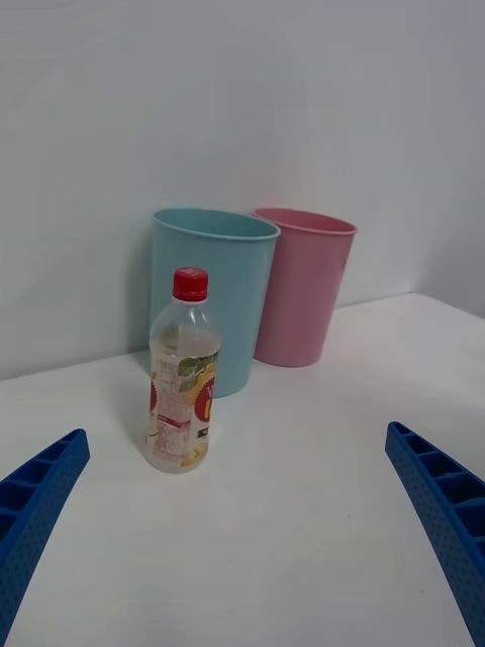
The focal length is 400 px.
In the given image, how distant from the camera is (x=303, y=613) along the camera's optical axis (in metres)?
0.29

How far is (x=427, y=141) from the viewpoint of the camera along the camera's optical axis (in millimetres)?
840

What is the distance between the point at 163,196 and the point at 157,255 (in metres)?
0.11

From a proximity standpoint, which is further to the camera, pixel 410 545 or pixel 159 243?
pixel 159 243

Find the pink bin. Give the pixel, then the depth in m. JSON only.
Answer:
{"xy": [301, 284], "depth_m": 0.575}

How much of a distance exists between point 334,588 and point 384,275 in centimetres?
78.2

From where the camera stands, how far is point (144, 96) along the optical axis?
0.47m

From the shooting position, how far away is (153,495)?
14.97 inches

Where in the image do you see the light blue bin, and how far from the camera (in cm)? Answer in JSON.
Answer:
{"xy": [216, 294], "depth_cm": 46.9}

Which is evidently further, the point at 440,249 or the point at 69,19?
the point at 440,249

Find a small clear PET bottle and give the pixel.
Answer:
(182, 376)

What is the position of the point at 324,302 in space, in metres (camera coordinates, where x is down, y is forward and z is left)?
(-0.035, 0.606, -0.128)

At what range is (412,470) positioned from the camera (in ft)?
0.40

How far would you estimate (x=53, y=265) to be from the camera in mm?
494

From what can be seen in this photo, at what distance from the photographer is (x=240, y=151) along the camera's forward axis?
58.3 centimetres

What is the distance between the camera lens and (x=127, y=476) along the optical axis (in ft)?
1.31

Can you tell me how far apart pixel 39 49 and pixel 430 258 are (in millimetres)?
977

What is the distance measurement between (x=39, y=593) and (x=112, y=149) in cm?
45.2

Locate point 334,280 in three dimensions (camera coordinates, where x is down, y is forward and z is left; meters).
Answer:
(-0.068, 0.599, -0.142)

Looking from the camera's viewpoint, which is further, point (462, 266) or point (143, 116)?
point (462, 266)
